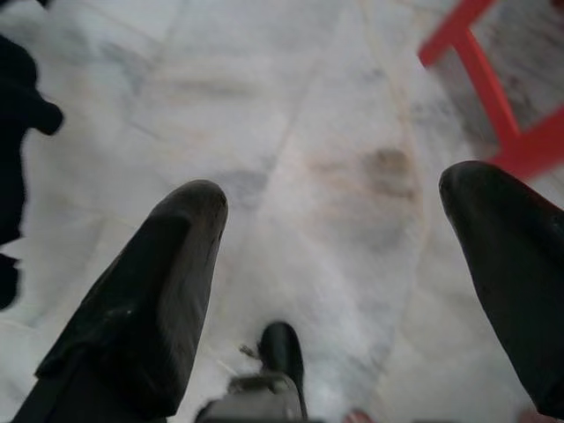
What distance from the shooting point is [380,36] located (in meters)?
0.734

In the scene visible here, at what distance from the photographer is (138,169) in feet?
2.312

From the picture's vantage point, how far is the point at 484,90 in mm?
611

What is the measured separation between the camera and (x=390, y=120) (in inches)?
28.12

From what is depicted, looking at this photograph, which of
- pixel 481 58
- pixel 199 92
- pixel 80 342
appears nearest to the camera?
pixel 80 342

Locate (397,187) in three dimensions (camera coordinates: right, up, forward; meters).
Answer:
(0.225, 0.037, 0.694)

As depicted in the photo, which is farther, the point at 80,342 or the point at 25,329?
the point at 25,329

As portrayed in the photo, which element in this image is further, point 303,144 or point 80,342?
point 303,144

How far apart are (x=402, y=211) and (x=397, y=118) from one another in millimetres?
191

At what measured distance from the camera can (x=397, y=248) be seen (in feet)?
2.211

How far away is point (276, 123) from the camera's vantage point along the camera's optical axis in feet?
2.334

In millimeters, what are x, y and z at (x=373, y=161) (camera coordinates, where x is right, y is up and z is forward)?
(179, 88, 702)

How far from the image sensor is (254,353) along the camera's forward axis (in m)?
0.641

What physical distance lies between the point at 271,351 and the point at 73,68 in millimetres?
730

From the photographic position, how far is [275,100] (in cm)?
71.8

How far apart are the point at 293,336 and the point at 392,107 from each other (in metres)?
0.488

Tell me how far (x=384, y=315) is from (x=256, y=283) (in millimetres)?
248

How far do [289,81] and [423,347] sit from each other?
0.577m

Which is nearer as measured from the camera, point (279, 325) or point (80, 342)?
point (80, 342)

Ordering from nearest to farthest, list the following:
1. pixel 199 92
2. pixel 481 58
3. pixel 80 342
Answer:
pixel 80 342, pixel 481 58, pixel 199 92

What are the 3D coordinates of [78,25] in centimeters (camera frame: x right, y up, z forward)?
(-46.6, 41.2, 79.5)

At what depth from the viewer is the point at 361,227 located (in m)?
0.681

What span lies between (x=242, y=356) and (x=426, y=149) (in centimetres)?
53.6
